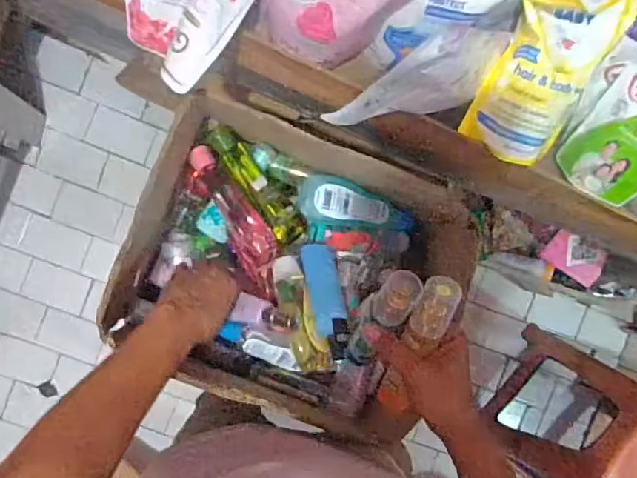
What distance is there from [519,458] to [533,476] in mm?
55

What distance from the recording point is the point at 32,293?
4.196 feet

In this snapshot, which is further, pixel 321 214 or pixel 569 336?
pixel 569 336

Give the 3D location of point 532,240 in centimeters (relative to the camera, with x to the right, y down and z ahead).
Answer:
(40.9, 0.6, 107.9)

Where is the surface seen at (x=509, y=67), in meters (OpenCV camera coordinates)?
(0.173, -0.153, 0.523)

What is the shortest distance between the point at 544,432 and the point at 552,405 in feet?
0.248

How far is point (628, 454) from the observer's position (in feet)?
3.304

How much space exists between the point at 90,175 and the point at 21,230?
0.202 meters

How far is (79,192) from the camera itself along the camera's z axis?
1286mm

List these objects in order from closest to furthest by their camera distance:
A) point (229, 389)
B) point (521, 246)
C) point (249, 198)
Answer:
1. point (229, 389)
2. point (249, 198)
3. point (521, 246)

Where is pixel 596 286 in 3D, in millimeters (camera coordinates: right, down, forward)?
(537, 95, 1085)

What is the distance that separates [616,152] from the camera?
0.550 meters

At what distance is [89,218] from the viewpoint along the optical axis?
129.8 centimetres

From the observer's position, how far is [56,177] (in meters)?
1.276

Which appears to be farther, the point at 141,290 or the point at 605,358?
the point at 605,358

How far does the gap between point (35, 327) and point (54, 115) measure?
0.500 metres

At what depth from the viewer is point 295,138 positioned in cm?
73.1

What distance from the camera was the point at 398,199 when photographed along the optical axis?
0.737m

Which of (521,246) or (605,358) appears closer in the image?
(521,246)

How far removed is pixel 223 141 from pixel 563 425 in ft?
4.015

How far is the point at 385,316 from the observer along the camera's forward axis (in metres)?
0.524

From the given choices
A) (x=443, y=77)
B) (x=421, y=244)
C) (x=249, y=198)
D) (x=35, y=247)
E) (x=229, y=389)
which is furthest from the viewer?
(x=35, y=247)

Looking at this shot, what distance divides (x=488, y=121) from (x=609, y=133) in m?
0.113
